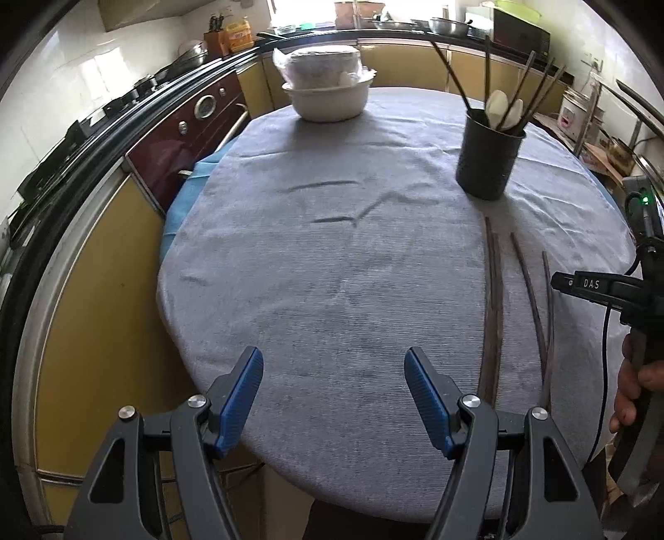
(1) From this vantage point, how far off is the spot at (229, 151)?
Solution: ~40.8 cm
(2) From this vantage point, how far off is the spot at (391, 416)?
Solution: ~17.2 cm
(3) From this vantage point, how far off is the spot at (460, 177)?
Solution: ~28.3 cm
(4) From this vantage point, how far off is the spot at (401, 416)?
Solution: ~17.1 cm
